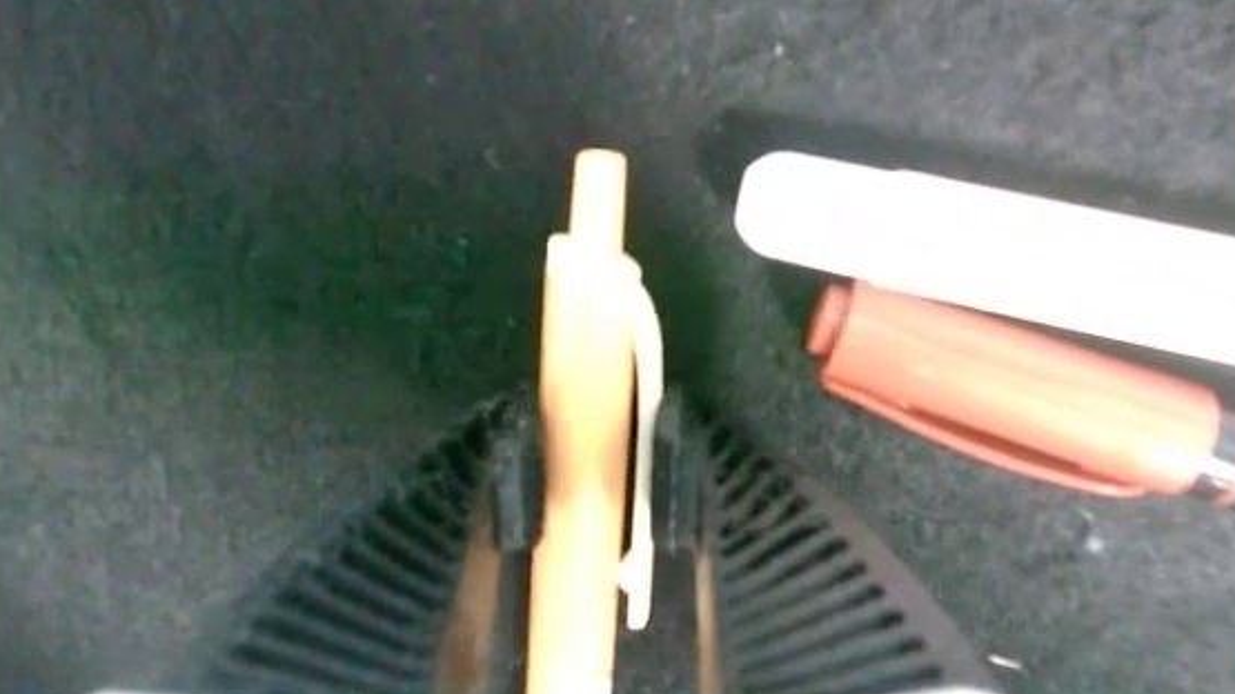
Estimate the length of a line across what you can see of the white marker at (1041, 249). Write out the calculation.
Real span ~ 1.4 cm
Edge pixels: (1028, 318), (1052, 198)
Span in the image = sqrt((1052 - 1028)**2 + (318 - 198)**2) = 122 px
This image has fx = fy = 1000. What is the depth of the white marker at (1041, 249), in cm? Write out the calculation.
Depth = focal length * real span / span in the image = 1000 * 1.4 / 122 = 11.5 cm
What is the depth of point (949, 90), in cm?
11.1
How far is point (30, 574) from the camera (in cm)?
15.2
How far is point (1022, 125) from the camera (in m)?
0.110
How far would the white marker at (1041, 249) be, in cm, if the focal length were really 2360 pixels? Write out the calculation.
Depth = focal length * real span / span in the image = 2360 * 1.4 / 122 = 27.1 cm
